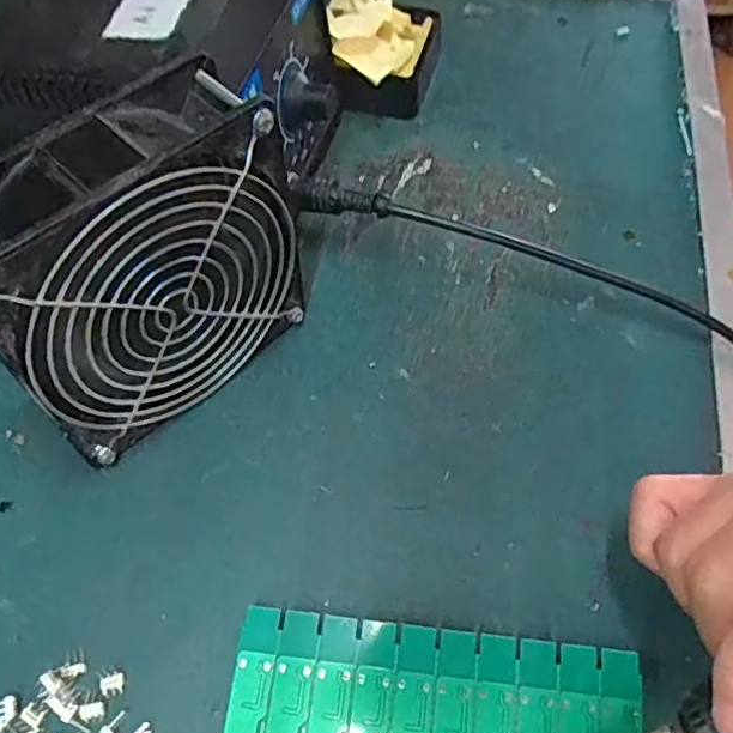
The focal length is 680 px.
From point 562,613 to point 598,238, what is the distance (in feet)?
0.63

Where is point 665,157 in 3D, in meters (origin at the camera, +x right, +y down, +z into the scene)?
(0.166, -0.115, 0.387)

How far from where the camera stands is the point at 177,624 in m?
0.25

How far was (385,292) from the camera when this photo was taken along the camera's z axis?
0.34 m

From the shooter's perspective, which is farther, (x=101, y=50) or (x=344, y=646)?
(x=101, y=50)

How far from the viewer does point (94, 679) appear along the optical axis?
0.24 meters

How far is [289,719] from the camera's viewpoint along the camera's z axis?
22.5 cm

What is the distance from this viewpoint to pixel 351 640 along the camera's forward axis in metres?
0.24

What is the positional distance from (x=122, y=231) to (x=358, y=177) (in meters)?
0.18

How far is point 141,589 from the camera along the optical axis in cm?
25.8

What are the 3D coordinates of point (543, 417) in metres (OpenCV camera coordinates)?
(0.078, 0.023, 0.300)

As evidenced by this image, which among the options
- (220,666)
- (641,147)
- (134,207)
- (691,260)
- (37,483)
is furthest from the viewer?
(641,147)

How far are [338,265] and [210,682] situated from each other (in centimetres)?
20.2

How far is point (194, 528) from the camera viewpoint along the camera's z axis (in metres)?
0.27

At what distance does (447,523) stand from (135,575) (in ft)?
0.41

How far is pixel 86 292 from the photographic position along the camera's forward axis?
0.732 ft

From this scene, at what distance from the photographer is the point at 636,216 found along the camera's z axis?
1.192ft

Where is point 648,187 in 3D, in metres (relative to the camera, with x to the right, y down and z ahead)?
(0.152, -0.096, 0.374)

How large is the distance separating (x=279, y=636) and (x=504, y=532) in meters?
0.10

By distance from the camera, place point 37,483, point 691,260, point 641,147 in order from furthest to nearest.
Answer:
1. point 641,147
2. point 691,260
3. point 37,483

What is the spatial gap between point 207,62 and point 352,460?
0.527 feet

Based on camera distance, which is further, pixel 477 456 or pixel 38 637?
pixel 477 456
